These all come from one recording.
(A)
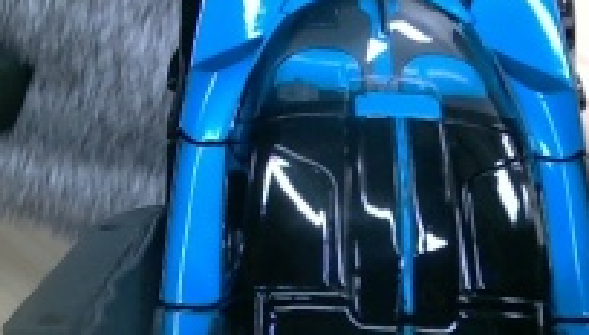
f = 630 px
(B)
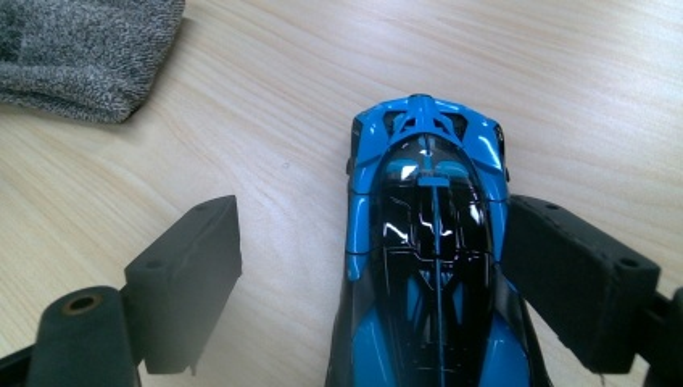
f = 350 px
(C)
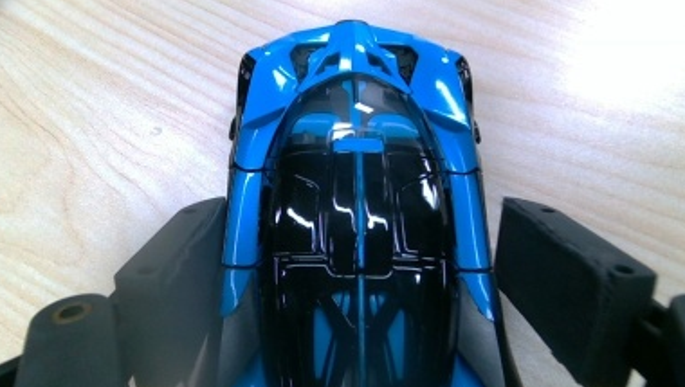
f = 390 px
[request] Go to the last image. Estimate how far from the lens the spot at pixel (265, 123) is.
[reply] 8.9 centimetres
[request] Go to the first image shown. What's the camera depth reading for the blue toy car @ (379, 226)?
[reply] 7.4 centimetres
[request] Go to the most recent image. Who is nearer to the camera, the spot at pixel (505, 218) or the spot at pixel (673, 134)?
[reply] The spot at pixel (505, 218)
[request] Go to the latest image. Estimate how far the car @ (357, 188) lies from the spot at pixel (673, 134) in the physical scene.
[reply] 12.3 centimetres
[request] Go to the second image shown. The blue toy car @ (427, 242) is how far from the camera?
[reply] 12.1 centimetres
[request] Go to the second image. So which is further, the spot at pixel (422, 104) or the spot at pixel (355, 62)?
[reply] The spot at pixel (355, 62)
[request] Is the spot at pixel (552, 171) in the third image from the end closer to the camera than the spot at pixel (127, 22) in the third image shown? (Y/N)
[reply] Y
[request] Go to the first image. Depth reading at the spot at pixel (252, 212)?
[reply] 7.6 centimetres
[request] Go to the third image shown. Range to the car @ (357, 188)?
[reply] 7.5 centimetres
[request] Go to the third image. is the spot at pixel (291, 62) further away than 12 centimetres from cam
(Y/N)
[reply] N
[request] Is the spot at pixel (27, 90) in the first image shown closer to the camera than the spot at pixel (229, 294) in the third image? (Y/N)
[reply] N
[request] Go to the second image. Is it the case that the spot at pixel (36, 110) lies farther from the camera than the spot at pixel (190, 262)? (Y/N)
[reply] Y
